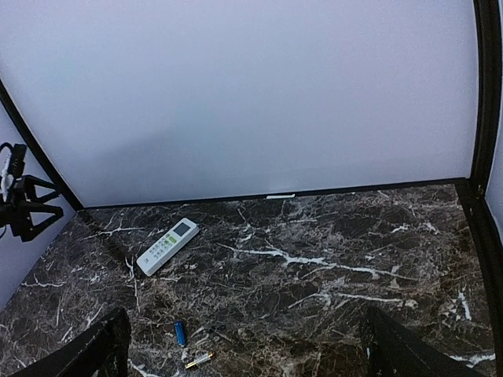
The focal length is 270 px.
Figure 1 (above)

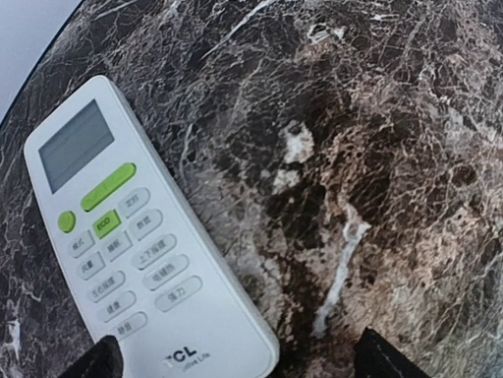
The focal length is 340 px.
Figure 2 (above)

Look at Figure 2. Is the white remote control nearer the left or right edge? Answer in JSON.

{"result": "left"}

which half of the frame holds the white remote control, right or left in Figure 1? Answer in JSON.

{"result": "left"}

